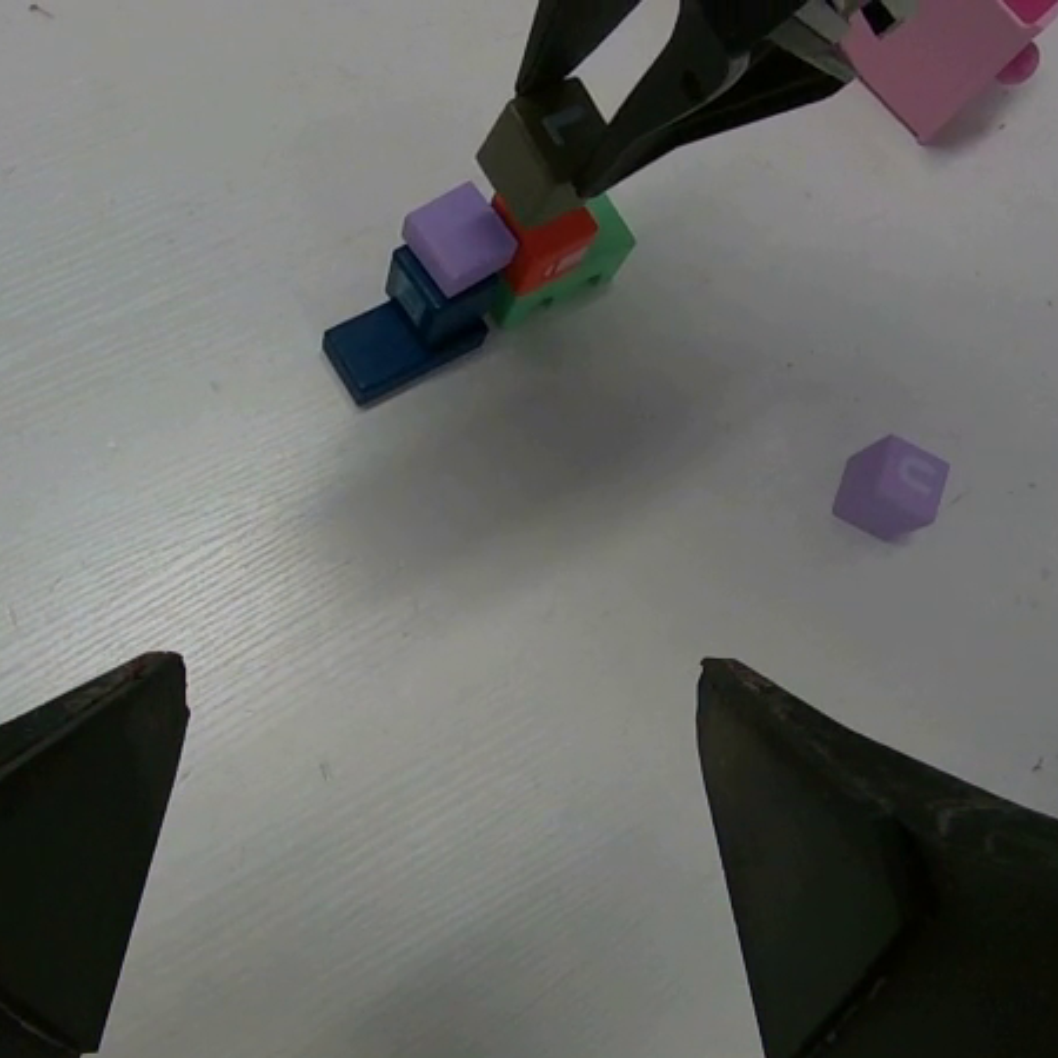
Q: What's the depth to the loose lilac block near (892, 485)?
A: 373 millimetres
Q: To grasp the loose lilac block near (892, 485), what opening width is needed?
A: 42 millimetres
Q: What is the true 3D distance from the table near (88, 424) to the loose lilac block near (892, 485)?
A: 315 millimetres
